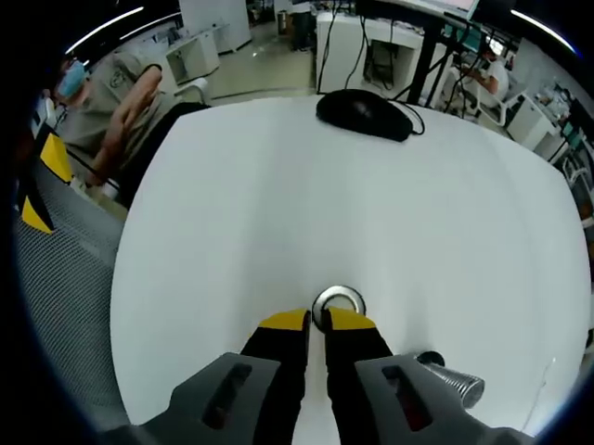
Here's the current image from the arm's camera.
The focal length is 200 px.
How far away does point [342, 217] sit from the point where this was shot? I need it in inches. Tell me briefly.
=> Looking through the camera, point [342, 217] is about 6.0 inches away.
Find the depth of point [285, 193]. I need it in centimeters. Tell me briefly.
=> In camera coordinates, point [285, 193] has a depth of 16.4 centimeters.
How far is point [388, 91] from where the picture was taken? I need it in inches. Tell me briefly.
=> From where the picture was taken, point [388, 91] is about 61.5 inches away.
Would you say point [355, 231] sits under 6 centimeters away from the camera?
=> No
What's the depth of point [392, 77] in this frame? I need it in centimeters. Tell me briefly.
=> Point [392, 77] lies at roughly 145.6 centimeters from the camera.
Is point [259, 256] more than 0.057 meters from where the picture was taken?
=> Yes
